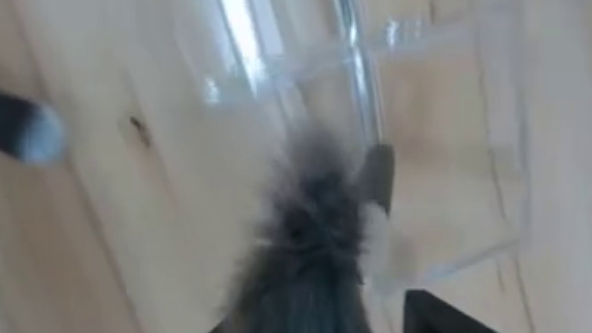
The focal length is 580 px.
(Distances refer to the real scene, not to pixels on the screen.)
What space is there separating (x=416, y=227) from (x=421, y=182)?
0.058 feet

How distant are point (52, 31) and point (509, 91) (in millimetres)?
171

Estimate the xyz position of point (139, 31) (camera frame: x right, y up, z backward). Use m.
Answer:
(-0.052, 0.045, -0.194)

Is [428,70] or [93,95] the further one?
[428,70]

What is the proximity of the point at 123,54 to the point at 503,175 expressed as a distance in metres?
0.153

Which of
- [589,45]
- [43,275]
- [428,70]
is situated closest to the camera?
[43,275]

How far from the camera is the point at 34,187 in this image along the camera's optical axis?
0.187 meters

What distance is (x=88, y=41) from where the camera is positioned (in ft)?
0.623

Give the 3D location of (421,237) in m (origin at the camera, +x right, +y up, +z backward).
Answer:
(0.049, -0.028, -0.228)

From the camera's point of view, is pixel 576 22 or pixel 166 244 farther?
pixel 576 22

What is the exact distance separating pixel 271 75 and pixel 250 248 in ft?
0.204

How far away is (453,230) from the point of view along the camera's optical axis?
0.232m

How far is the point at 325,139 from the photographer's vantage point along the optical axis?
0.214 meters

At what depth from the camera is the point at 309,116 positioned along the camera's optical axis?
0.212 m

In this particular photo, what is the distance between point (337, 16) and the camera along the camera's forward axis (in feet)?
0.701

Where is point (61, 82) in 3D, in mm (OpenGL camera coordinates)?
(-76, 27, -188)

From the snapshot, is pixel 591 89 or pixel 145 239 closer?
pixel 145 239

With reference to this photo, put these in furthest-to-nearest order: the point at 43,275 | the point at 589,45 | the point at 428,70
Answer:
the point at 589,45 > the point at 428,70 > the point at 43,275

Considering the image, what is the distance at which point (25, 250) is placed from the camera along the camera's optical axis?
18.7 cm

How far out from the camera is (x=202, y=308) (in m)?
0.204

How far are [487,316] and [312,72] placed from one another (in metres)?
0.124

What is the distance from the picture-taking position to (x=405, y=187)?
0.737 feet

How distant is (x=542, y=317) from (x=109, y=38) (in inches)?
8.12
